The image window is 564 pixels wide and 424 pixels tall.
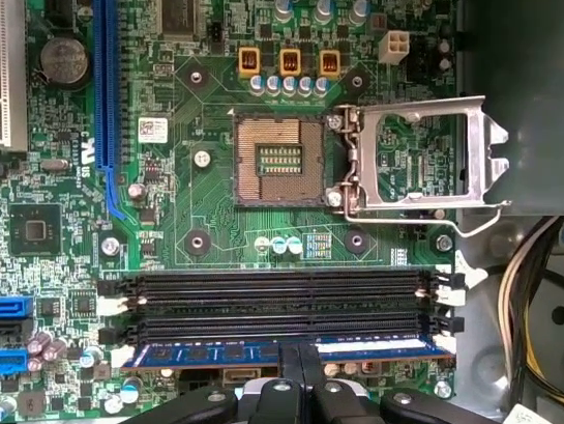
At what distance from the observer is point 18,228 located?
17.6 centimetres

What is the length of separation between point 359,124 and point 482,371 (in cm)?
14.4

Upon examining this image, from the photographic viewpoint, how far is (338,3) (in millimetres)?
195

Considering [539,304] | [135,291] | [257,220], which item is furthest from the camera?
[539,304]

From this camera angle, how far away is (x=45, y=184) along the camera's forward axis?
178 mm

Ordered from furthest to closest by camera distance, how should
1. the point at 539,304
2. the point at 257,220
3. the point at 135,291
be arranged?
the point at 539,304 → the point at 257,220 → the point at 135,291

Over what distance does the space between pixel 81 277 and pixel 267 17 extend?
0.478 feet

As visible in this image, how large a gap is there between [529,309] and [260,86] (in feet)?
0.584

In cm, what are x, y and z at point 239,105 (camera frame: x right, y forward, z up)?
(-1.9, 18.9, 4.9)

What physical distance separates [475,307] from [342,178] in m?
0.098

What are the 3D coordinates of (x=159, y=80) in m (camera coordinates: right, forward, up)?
(-0.055, 0.185, 0.059)

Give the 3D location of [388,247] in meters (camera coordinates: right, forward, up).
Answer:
(0.051, 0.196, -0.017)

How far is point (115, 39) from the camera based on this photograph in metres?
0.178

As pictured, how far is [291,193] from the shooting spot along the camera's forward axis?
0.189 metres

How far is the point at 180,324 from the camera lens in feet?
0.587

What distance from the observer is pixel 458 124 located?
0.193 metres

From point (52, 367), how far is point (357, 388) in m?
0.139

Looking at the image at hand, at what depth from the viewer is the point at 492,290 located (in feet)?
0.692

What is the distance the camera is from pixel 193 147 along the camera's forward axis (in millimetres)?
186

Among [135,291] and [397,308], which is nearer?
[135,291]

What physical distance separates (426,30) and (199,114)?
0.378 feet

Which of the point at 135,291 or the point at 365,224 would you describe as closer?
the point at 135,291

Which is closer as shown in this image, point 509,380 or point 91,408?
point 91,408
